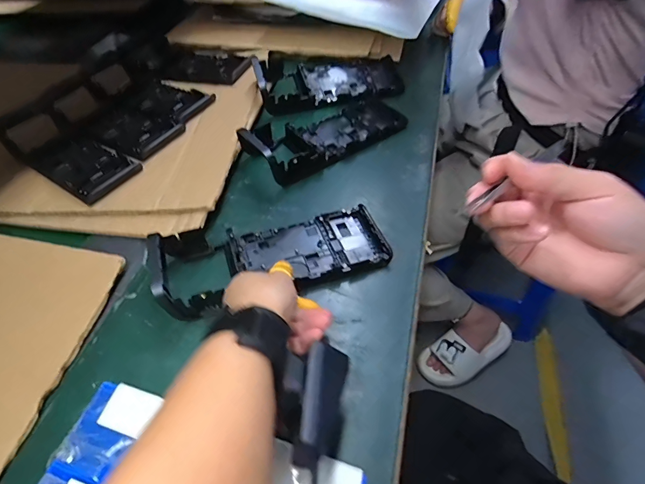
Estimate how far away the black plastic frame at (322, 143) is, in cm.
47.7
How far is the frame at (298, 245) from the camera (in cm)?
37.1
